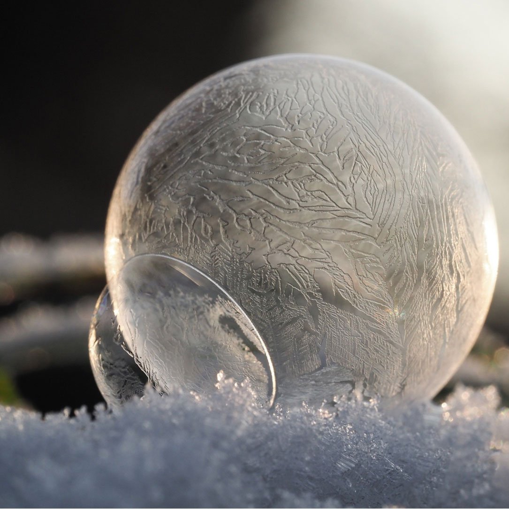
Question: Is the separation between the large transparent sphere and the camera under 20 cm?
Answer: Yep.

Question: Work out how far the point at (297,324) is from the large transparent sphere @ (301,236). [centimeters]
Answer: 1.0 cm.

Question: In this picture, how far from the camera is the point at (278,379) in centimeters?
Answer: 10.9 cm.

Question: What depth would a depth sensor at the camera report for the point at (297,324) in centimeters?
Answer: 10.9 cm.

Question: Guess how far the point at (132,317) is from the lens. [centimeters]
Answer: 10.9 cm.

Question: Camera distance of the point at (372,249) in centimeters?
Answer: 11.0 cm.

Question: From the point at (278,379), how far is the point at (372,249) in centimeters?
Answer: 1.8 cm.

